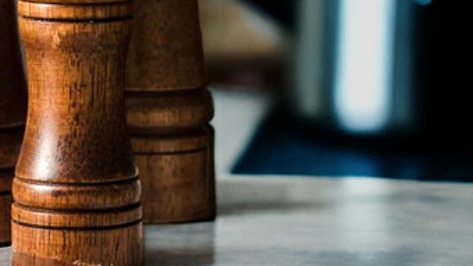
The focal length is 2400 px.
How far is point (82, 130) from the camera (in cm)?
96.6
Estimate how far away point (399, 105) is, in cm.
150.7
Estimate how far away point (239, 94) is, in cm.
162.1
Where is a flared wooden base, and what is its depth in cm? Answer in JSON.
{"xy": [77, 243], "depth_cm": 97.0}
